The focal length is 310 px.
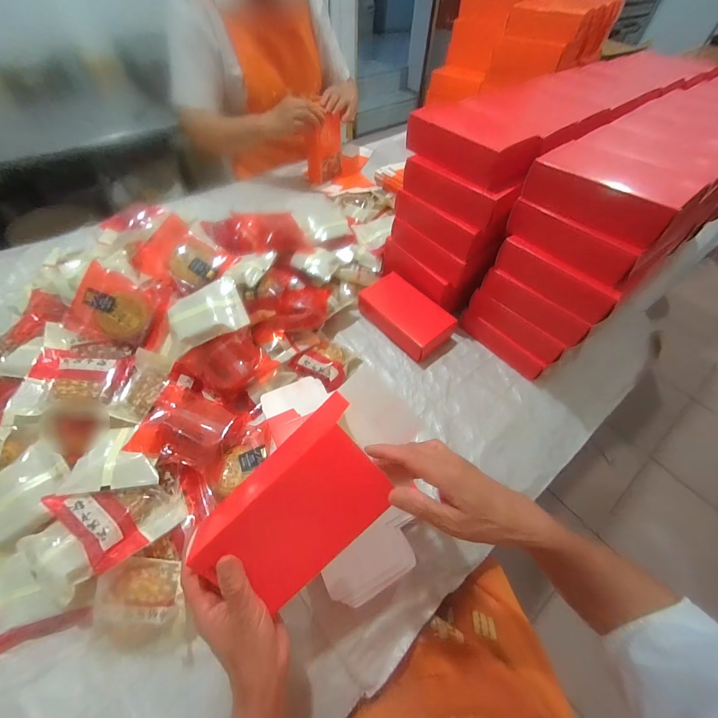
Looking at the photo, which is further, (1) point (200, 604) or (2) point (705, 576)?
(2) point (705, 576)

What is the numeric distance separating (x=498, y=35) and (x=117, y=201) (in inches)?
65.82

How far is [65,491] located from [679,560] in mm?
2133

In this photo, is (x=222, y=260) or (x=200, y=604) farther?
(x=222, y=260)

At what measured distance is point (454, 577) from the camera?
417 mm

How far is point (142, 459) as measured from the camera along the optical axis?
38.6 cm

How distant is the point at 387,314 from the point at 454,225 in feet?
0.617

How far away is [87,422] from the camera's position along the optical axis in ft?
1.346

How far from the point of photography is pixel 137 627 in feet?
1.074

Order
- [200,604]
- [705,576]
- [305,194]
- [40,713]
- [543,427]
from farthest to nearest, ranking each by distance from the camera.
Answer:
[705,576] > [305,194] > [543,427] > [40,713] > [200,604]

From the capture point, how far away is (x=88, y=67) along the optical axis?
171.7cm

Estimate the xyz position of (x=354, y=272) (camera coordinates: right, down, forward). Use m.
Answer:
(-0.008, -0.176, 0.636)

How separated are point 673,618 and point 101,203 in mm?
2097

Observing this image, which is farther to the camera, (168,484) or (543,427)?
(543,427)

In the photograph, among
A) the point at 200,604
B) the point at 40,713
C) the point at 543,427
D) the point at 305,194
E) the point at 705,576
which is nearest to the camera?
the point at 200,604

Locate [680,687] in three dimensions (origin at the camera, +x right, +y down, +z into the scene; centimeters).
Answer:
(21.7, 22.2, 21.1)

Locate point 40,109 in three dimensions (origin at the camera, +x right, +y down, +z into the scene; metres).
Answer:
(-1.667, -1.309, 1.638)

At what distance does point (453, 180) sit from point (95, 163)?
170.4 centimetres

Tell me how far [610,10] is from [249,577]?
1.357 metres

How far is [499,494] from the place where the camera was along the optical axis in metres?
0.253

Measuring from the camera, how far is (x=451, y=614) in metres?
0.437

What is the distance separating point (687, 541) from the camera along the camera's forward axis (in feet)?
4.267

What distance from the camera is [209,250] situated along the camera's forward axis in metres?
0.542
